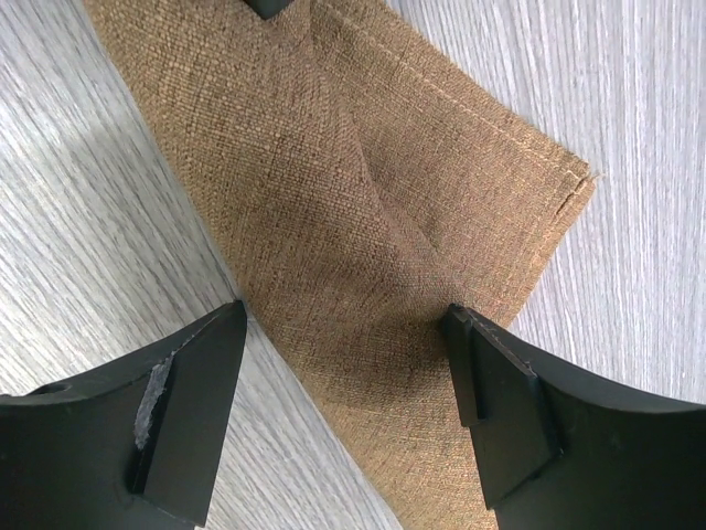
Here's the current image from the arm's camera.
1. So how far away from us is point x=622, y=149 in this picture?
approximately 19.6 cm
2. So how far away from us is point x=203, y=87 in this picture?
approximately 10.3 cm
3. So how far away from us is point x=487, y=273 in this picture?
approximately 19.0 cm
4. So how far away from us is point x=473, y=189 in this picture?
approximately 17.2 cm
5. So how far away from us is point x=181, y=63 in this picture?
approximately 10.0 cm
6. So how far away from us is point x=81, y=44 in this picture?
approximately 11.2 cm
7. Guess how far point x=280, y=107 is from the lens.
approximately 11.0 cm
